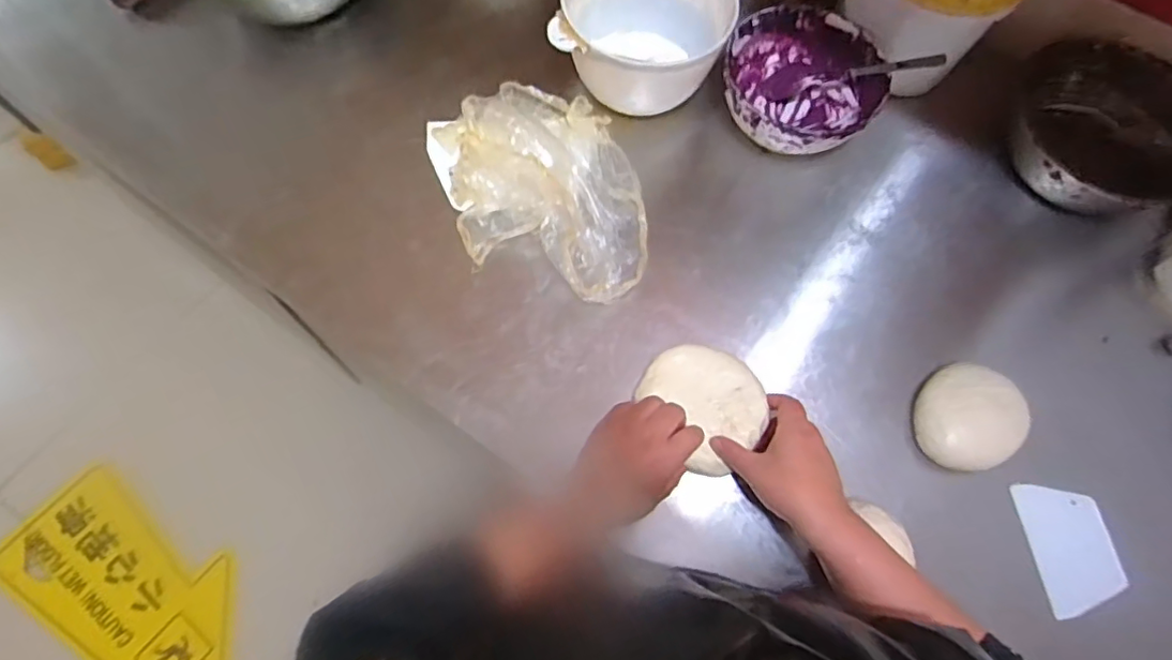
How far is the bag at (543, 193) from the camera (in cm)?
68.0
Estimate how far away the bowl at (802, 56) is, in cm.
72.4
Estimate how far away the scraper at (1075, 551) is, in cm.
59.1
